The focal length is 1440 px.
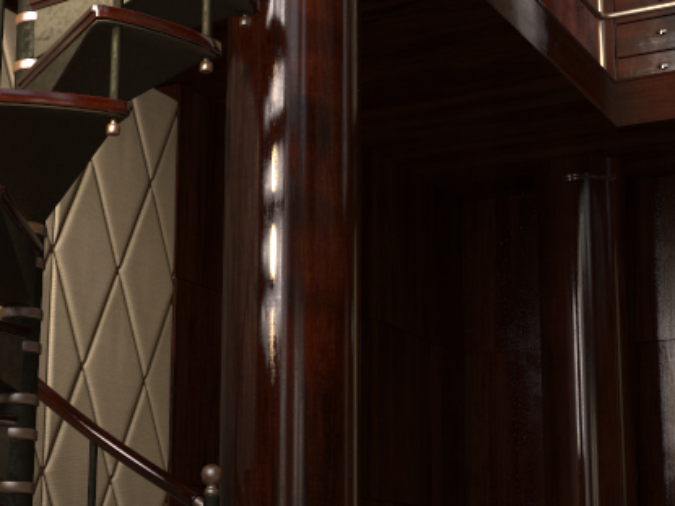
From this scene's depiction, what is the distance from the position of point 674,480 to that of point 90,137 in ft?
10.8

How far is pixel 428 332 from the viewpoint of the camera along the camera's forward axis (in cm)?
535

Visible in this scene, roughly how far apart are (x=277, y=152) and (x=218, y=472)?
710mm

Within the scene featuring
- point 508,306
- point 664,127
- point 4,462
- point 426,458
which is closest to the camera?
point 4,462

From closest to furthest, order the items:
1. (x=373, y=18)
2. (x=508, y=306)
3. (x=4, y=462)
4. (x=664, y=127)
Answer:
1. (x=4, y=462)
2. (x=373, y=18)
3. (x=664, y=127)
4. (x=508, y=306)

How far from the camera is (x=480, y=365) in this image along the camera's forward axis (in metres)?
5.61

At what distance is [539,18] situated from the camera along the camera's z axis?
425 cm

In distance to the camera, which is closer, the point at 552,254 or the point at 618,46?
the point at 552,254

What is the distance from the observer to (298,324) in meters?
3.08

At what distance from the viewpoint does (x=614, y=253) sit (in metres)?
5.16

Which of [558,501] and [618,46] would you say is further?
[618,46]

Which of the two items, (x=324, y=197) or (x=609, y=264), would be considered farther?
(x=609, y=264)

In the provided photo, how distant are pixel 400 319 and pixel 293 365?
2106 mm

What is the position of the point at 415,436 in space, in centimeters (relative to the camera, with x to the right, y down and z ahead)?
(27, 65, 516)

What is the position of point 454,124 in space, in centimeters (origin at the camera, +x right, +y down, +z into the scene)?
(38, -43, 485)

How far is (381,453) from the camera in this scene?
4892 mm

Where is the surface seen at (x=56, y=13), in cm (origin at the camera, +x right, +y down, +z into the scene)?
(-56, -47, 282)

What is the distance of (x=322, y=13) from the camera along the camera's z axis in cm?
325

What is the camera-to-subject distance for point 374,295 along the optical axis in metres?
4.97

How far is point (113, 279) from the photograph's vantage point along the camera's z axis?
13.1ft

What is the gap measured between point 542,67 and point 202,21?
1.88 meters

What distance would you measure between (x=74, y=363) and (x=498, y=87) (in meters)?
1.60

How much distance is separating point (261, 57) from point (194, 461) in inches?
59.1
